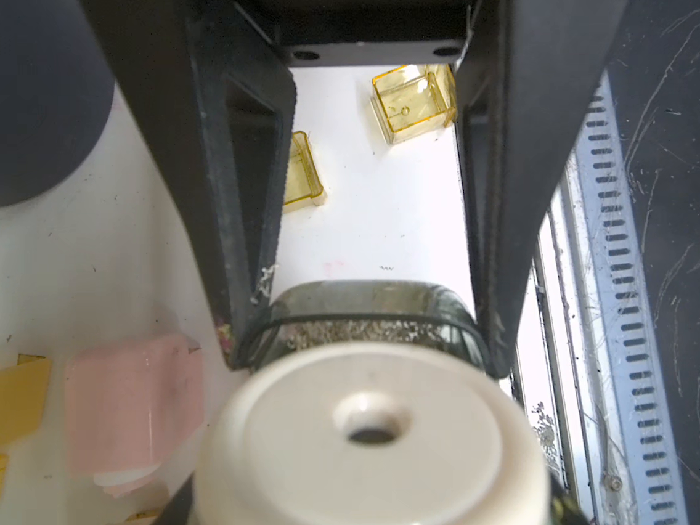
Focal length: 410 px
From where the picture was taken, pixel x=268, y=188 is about 114 mm away.
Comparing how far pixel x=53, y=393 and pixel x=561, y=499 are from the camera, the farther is pixel x=53, y=393.
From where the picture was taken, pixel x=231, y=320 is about 94 mm away.
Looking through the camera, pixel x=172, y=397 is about 263 mm away.
